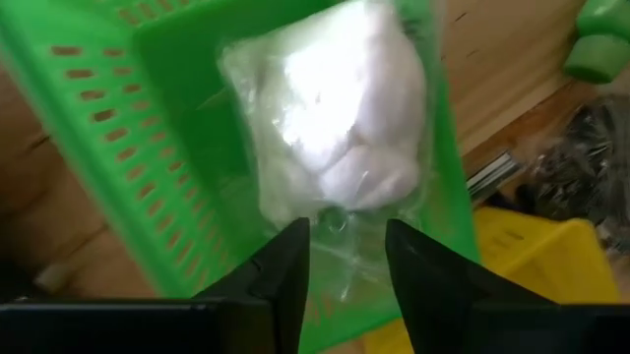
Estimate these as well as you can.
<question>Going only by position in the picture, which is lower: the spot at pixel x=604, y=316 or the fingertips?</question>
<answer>the spot at pixel x=604, y=316</answer>
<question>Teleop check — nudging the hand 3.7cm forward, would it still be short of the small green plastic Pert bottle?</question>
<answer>yes</answer>
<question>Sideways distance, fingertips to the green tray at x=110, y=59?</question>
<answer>left: 8.7cm</answer>
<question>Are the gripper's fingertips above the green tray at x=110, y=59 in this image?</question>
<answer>no</answer>
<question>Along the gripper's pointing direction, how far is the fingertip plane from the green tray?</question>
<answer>~2.9cm</answer>
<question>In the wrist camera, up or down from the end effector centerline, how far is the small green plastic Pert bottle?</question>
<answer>up: 5.8cm</answer>
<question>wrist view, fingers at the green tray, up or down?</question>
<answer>up</answer>
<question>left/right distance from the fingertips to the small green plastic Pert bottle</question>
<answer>right: 12.6cm</answer>
